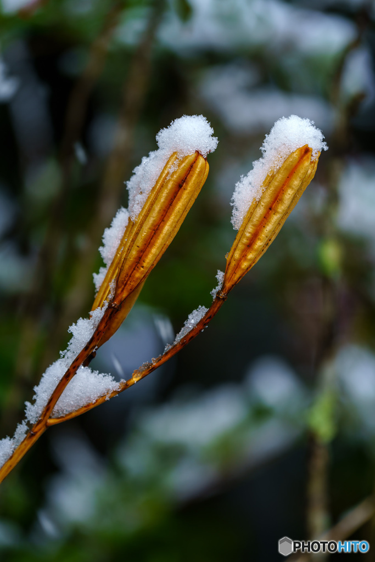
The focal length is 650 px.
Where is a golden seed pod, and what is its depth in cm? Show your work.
Location: (151, 234)
Opposite edges: (100, 343), (196, 153)
Apparent span = √((196 - 100)² + (343 - 153)²) = 213 px
Physical span ≈ 5.5 cm
Depth = focal length · physical span / apparent span = 650 · 5.5 / 213 = 16.8 cm
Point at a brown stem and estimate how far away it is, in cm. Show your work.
Location: (146, 367)
Opposite edges: (46, 424), (225, 296)
Apparent span = √((225 - 46)² + (424 - 296)²) = 220 px
Physical span ≈ 5.9 cm
Depth = focal length · physical span / apparent span = 650 · 5.9 / 220 = 17.4 cm
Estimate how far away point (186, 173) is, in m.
0.164
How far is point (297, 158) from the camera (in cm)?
16.4
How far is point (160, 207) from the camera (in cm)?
16.7
